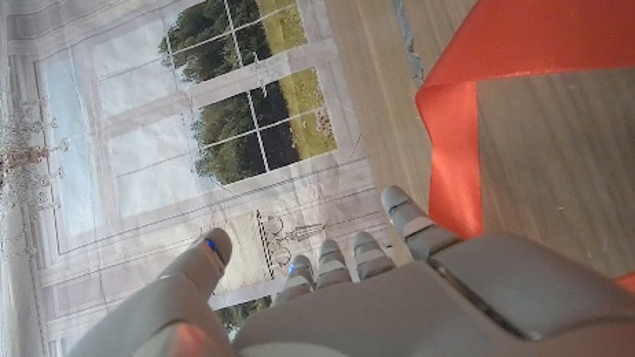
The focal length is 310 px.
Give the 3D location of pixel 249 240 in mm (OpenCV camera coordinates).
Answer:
(-118, 99, 505)

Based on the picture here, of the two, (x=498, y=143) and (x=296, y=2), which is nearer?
(x=498, y=143)

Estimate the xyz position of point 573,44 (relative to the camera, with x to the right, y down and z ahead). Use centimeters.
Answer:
(9.0, -4.3, 13.4)

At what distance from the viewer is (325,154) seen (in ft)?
1.77

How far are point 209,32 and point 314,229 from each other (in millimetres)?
401

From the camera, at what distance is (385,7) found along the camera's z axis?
12.71 inches

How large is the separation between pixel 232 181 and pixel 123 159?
22.2 centimetres

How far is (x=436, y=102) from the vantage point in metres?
0.23

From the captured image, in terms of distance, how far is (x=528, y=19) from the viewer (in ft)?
0.49

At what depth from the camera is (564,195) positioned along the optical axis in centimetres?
16.5

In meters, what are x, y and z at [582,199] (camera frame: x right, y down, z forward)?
(0.112, 0.010, 0.156)

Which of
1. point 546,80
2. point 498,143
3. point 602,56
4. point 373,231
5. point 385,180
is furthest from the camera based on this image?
point 373,231

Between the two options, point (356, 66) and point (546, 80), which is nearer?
point (546, 80)

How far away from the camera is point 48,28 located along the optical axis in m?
0.60

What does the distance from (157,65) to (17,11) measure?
1.239 feet

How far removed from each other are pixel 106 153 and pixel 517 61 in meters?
0.62

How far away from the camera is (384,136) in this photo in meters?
0.42

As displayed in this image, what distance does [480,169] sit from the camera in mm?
227

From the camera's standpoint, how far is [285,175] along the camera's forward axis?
533 mm

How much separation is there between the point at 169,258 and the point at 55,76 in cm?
44.4

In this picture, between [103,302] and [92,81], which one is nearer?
[103,302]

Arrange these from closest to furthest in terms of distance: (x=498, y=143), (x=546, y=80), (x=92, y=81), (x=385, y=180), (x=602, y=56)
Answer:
1. (x=602, y=56)
2. (x=546, y=80)
3. (x=498, y=143)
4. (x=385, y=180)
5. (x=92, y=81)

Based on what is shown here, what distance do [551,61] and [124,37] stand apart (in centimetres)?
69.5
